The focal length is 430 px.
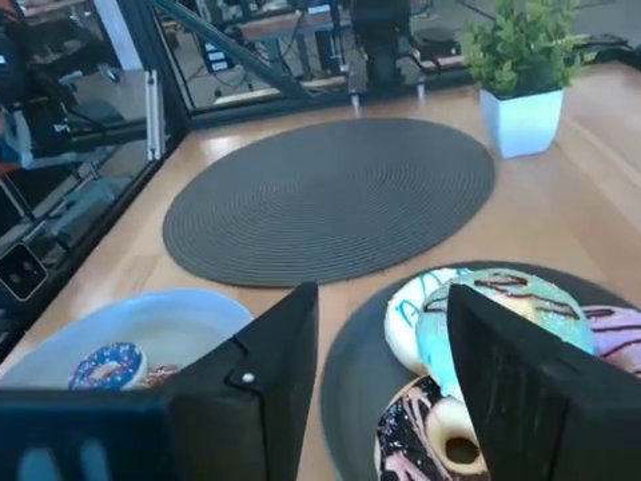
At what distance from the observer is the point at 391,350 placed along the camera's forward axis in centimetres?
26.6

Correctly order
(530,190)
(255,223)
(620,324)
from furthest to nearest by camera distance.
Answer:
(255,223)
(530,190)
(620,324)

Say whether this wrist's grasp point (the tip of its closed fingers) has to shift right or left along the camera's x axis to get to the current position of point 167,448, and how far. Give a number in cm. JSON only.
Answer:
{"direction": "left", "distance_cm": 2.9}

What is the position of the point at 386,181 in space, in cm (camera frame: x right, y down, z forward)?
(7.3, -6.5, 46.8)

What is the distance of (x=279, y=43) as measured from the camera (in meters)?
2.15

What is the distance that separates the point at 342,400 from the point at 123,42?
768 mm

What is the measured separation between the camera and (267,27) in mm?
2087

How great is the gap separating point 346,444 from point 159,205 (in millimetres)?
414

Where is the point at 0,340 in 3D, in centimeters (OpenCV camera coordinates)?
(-26.5, 8.3, 37.1)

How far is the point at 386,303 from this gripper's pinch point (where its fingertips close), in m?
0.19

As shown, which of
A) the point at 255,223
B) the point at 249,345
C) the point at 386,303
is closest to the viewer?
the point at 249,345

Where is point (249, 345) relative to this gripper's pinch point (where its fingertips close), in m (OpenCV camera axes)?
(-0.029, -0.001, -0.035)

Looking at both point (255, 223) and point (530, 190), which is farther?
point (255, 223)

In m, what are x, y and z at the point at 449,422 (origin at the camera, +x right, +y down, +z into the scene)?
(0.058, 0.082, 0.190)

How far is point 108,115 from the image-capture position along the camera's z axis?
0.81 meters

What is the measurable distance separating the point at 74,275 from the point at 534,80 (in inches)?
19.38

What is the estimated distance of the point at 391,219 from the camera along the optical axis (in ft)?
1.32

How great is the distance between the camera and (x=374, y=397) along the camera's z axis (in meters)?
0.24

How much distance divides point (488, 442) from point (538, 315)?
0.435 feet

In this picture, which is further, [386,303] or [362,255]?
[362,255]

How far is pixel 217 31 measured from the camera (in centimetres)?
69.2

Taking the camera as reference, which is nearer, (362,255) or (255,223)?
(362,255)

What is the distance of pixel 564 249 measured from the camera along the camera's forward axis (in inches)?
12.69

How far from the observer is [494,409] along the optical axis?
0.08 meters

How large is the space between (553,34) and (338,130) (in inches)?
12.12

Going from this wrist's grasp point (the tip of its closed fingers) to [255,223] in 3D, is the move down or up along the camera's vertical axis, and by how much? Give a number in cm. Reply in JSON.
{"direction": "up", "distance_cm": 3.6}

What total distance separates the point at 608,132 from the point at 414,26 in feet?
1.23
